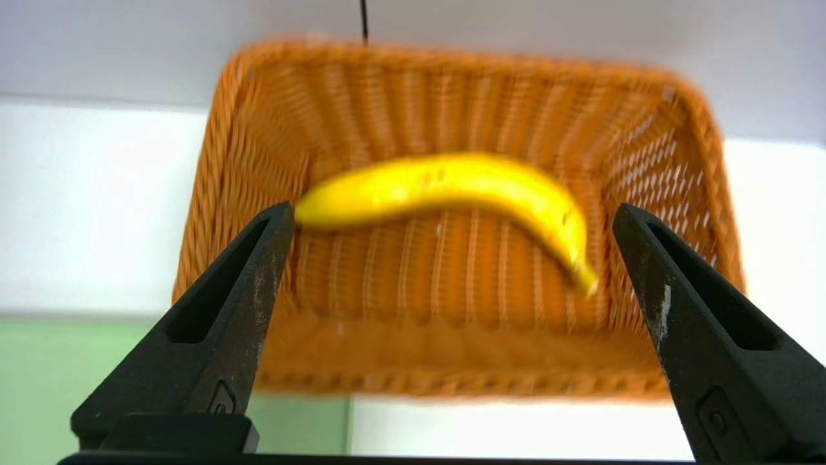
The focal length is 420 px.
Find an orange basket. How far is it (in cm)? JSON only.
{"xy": [258, 130], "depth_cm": 27.0}
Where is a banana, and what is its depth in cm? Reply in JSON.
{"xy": [452, 188], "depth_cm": 27.5}
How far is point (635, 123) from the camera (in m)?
0.281
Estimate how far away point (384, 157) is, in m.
0.324
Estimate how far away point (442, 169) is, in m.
0.276
